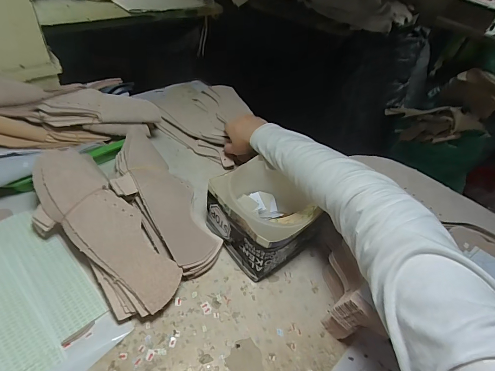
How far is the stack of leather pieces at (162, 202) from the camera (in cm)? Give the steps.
Edge pixels: (128, 131), (207, 270)
True size ≈ 23.9 cm
Size in the image = sqrt((207 - 128)^2 + (270 - 131)^2) = 160 px
Focal length ≈ 300 px
Distance from the camera = focal length * true size / size in the image = 300 * 23.9 / 160 = 44.8 cm
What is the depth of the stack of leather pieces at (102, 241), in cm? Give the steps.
Edge pixels: (35, 161), (166, 305)
True size ≈ 25.8 cm
Size in the image = sqrt((166 - 35)^2 + (305 - 161)^2) = 195 px
Distance from the camera = focal length * true size / size in the image = 300 * 25.8 / 195 = 39.7 cm
